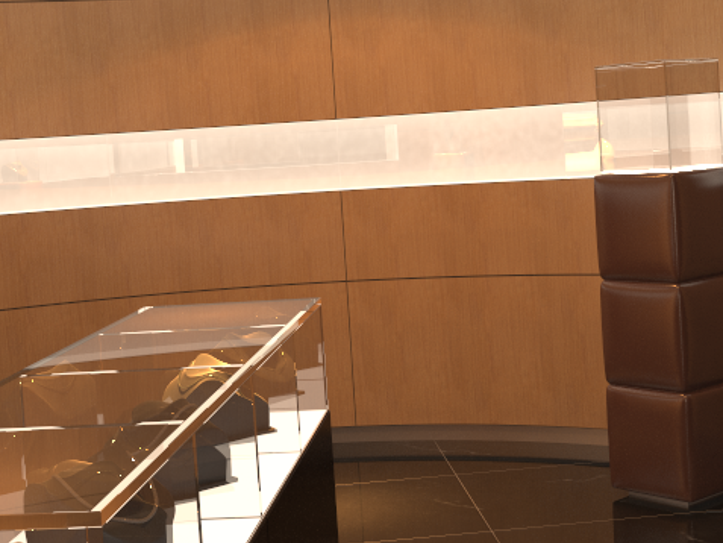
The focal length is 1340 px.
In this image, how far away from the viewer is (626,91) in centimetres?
604

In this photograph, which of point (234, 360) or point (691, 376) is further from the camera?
point (691, 376)

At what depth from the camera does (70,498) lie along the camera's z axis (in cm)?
210

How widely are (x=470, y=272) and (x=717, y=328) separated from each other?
1.74 meters

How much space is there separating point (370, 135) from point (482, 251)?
0.90 metres

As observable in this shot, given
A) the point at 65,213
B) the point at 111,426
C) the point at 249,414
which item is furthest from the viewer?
the point at 65,213

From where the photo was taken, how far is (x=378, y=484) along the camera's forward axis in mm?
6827

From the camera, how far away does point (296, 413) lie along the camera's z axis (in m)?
3.86

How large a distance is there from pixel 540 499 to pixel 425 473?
80 cm

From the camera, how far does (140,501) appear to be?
7.31 ft

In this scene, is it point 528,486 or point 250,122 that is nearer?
point 528,486

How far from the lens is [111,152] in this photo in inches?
295

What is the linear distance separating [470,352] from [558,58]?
170cm

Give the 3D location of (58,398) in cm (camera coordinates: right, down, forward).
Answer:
(-66, 27, 296)

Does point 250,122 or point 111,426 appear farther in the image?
point 250,122

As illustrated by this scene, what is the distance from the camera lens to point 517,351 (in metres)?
7.43

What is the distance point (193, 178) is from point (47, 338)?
119cm

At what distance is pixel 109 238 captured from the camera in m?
7.52

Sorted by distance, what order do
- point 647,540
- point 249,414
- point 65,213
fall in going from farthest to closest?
point 65,213 > point 647,540 > point 249,414

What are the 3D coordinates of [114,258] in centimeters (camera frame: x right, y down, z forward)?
(-138, -7, 754)

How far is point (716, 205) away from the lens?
6046 mm

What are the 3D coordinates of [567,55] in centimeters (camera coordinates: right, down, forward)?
(110, -115, 709)

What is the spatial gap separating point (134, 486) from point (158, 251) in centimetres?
547
